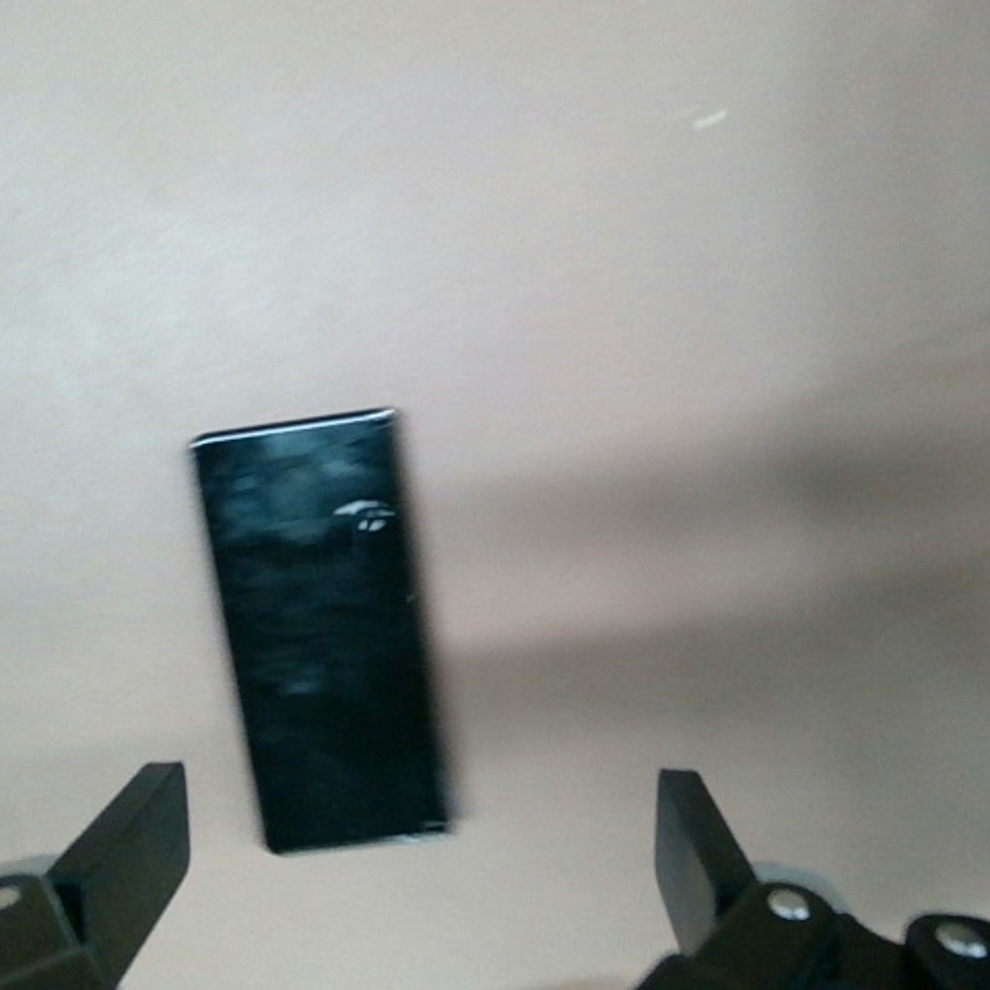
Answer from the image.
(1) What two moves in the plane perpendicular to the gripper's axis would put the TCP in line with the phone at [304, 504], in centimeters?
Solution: The gripper should go 5.1 centimeters left and 4.3 centimeters up.
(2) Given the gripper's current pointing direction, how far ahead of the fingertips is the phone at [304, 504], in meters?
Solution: 0.126 meters.
